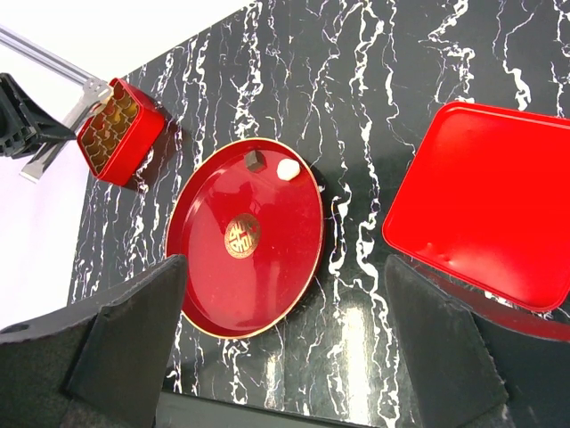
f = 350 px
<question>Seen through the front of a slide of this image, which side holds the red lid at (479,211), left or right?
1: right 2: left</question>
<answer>1</answer>
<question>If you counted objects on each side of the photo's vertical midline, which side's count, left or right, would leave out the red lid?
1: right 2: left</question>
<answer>2</answer>
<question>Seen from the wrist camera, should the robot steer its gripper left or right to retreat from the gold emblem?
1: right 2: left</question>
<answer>1</answer>
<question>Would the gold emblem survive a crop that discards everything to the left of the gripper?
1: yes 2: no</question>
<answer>2</answer>
